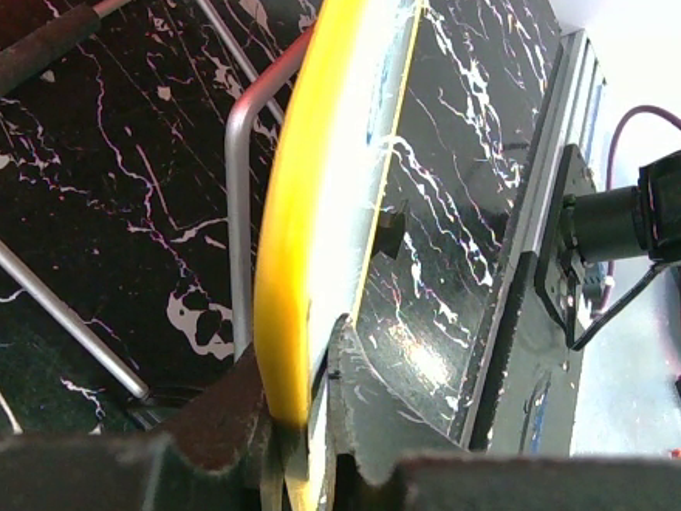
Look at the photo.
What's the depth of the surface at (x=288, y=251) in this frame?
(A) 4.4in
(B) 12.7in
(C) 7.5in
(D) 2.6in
D
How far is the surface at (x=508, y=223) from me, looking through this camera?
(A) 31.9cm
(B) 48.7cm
B
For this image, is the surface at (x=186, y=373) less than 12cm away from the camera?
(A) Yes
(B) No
B
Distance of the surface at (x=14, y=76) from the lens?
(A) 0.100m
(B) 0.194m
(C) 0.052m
B
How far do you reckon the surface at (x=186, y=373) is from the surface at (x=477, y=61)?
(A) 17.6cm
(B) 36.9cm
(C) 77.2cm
B
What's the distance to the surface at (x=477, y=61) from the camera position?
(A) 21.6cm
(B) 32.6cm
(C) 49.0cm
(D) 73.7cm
C
